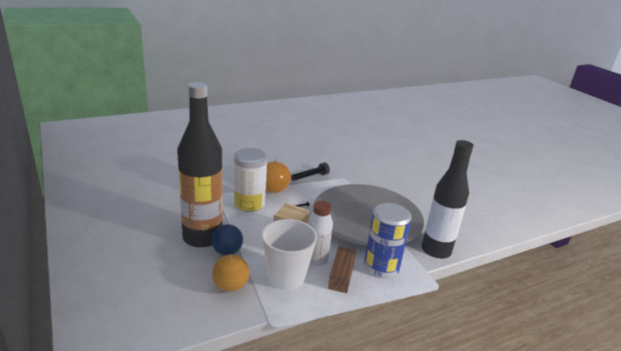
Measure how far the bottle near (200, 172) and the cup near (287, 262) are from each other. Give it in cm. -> Looks like 21.3 centimetres.
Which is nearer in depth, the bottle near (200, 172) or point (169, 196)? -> Closer: the bottle near (200, 172)
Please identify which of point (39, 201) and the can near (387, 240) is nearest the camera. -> The can near (387, 240), I think.
